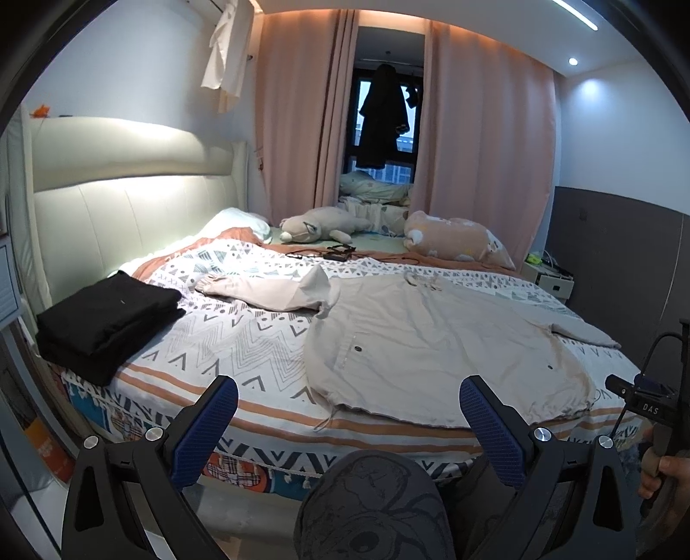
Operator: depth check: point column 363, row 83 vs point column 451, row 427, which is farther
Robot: point column 363, row 83
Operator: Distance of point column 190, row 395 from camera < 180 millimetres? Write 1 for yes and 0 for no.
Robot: 0
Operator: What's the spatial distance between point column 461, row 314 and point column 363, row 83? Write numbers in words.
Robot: two thousand five hundred sixty-one millimetres
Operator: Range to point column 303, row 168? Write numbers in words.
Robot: one thousand seven hundred twelve millimetres
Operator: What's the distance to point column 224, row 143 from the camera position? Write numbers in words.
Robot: one thousand four hundred forty-three millimetres
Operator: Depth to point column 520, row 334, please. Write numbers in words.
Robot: six hundred three millimetres
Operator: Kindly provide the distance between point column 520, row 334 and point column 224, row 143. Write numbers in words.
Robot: one thousand nine hundred forty-eight millimetres
